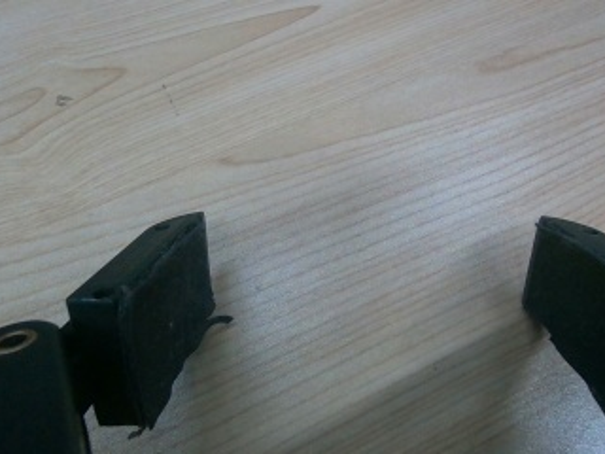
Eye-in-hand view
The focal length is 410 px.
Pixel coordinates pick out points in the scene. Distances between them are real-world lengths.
**how far between the spot at <452, 74> and the spot at <382, 263>**
I get 9.3cm.

**The spot at <322, 396> or the spot at <452, 74>: which one is nearer the camera?**
The spot at <322, 396> is nearer the lens.

**I'd like the distance from the camera to the spot at <467, 369>.**
That's 12.1cm.

**Tell me the distance from the camera to the spot at <169, 430>.**
Looks like 11.9cm.

**Which one's further back, the spot at <271, 114> or the spot at <382, 263>?**
I think the spot at <271, 114>.

